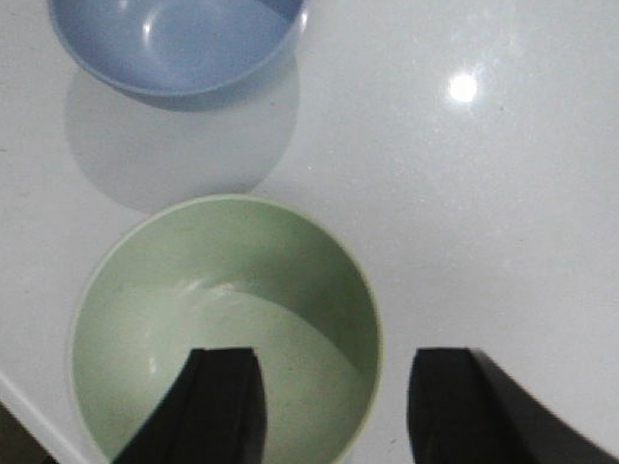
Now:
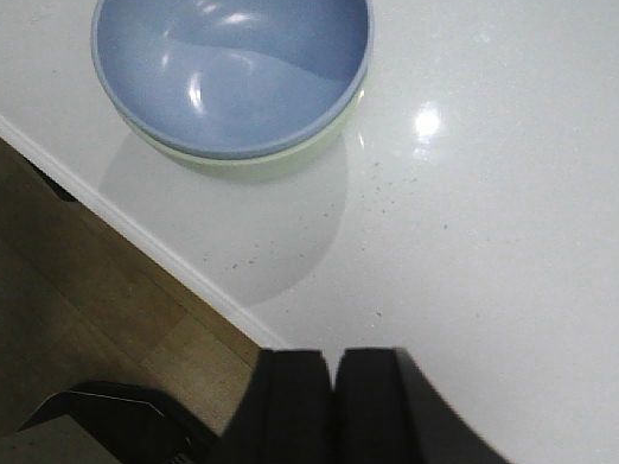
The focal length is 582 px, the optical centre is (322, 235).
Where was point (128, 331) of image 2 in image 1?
hidden
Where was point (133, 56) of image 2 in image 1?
[105, 345]
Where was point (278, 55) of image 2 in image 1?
[277, 305]
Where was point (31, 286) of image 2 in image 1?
hidden
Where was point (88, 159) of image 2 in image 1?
[61, 416]
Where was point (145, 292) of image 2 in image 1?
hidden
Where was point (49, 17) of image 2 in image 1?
[22, 220]
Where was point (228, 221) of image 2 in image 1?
out of view
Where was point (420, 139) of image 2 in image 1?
hidden
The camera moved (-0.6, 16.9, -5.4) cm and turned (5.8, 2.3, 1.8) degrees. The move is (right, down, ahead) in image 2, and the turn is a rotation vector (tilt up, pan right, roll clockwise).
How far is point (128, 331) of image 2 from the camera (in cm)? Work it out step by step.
Same point in image 1: hidden, so can't triangulate
Estimated depth ~ 114.0 cm
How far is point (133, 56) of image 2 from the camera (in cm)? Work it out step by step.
Same point in image 1: (105, 345)
Lens distortion: small
Without the rotation = (105, 345) rotated by (-5.8, -2.3, -1.8) degrees = (77, 417)
Shift in y = 417 - 56 = 361 px
Pixels from centre = 417 - 235 = 182 px
Depth = (focal length * move down - pixels from centre * move ahead) / shift = (582 * 16.9 - 182 * (-5.4)) / 361 = (9835.8 - (-982.8)) / 361 = 10818.6 / 361 = 30.0 cm
